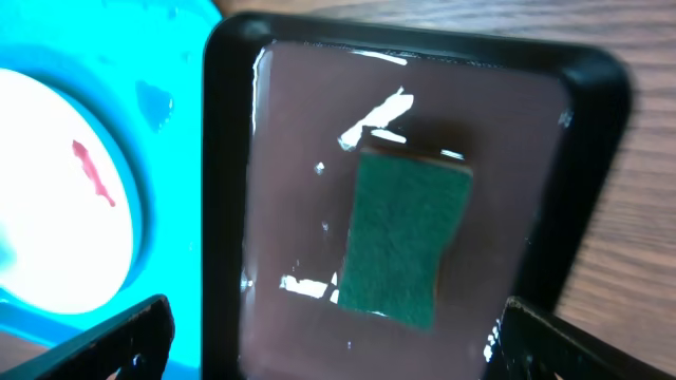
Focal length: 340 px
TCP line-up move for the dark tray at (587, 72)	Right: 11.2 cm; up: 5.6 cm.
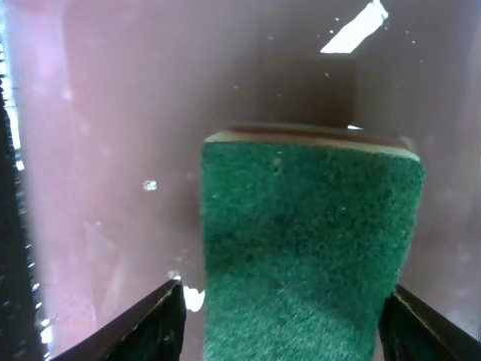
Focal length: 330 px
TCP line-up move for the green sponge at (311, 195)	Right: 0.8 cm; up: 3.5 cm.
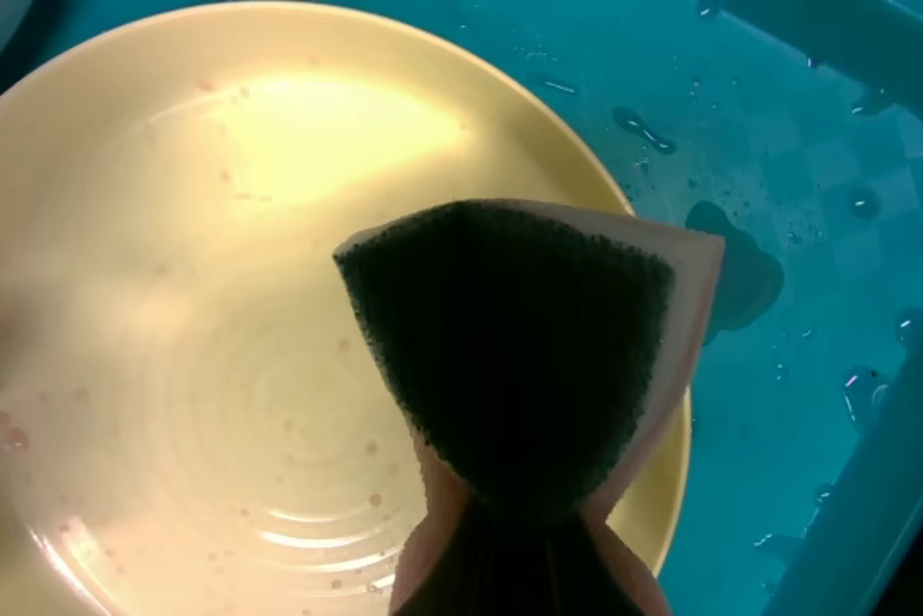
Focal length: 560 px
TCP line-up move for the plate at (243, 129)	Left: 6.9 cm; up: 5.4 cm.
